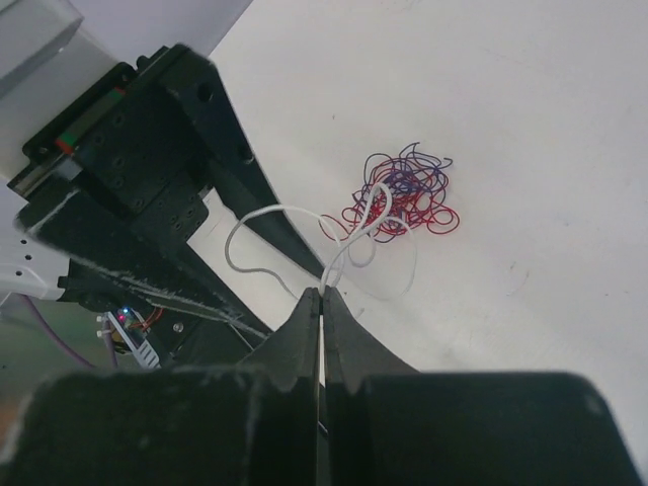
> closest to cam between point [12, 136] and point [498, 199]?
point [12, 136]
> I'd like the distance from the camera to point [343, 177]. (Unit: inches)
approx. 20.2 in
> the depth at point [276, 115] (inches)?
approx. 23.0 in
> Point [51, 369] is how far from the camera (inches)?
approx. 23.6 in
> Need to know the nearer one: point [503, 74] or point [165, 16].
point [503, 74]
